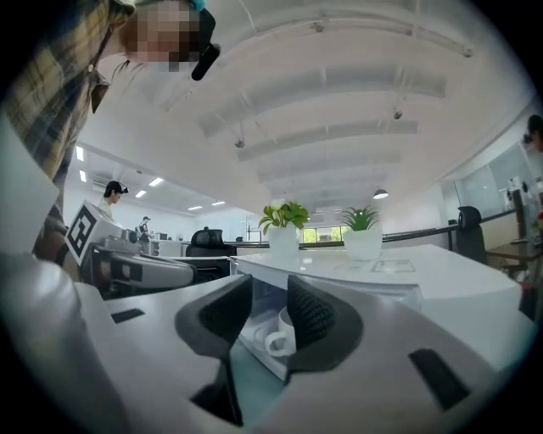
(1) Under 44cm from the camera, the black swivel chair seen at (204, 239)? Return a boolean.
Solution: false
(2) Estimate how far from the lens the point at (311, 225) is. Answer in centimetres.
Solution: about 604.9cm
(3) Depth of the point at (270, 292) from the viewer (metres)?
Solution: about 0.378m
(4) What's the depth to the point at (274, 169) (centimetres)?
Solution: about 419.7cm
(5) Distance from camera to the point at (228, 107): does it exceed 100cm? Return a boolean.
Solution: true
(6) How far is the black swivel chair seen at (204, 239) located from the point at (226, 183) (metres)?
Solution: about 2.698m
